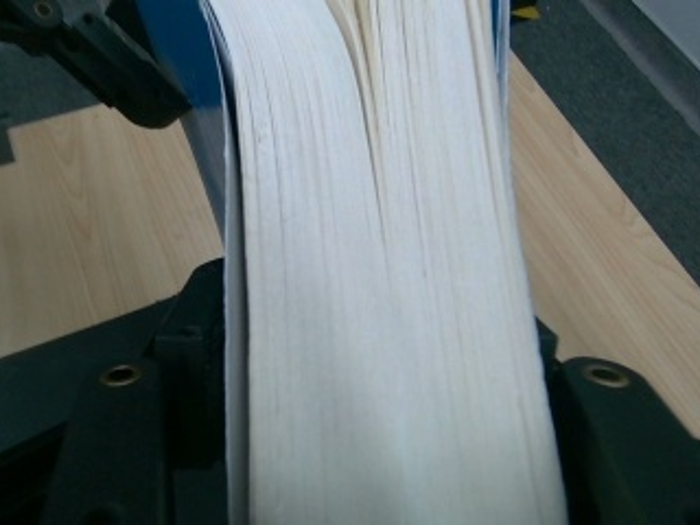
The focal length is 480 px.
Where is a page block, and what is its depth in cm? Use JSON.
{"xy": [379, 219], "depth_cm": 7.2}
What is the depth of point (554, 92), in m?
1.29
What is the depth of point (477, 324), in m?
0.07
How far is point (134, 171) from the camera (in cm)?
42.8
